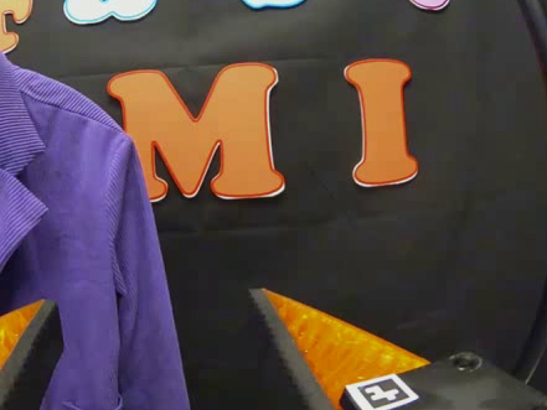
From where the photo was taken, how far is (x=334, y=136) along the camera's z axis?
911mm

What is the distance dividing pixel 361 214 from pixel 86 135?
0.71 m

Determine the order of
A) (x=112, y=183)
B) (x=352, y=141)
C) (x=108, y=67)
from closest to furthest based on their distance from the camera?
1. (x=112, y=183)
2. (x=108, y=67)
3. (x=352, y=141)

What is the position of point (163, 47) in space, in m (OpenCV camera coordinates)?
(-0.241, -0.409, 0.816)

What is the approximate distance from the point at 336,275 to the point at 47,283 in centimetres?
71.4

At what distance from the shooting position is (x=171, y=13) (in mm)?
819

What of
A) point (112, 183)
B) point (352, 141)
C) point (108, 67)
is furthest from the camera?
point (352, 141)

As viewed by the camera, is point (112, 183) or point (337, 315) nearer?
point (112, 183)

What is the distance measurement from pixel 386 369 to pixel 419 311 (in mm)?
1004

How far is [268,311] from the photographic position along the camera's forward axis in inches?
5.66

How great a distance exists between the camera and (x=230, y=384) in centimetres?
94.1

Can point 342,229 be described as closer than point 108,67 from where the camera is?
No

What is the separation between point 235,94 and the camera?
85.4cm

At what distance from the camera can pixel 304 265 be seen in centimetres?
93.5

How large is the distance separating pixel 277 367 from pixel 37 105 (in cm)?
36.5

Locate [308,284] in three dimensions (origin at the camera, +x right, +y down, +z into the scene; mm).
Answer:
(91, 214, 941)

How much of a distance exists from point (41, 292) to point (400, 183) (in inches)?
32.32

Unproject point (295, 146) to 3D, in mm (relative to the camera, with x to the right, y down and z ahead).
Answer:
(53, -146, 897)

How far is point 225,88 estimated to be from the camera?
2.782 ft

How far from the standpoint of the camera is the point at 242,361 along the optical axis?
36.95 inches

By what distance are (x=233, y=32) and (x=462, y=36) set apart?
666 mm

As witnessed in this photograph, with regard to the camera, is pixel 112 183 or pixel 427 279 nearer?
pixel 112 183

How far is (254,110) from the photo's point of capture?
0.87 meters
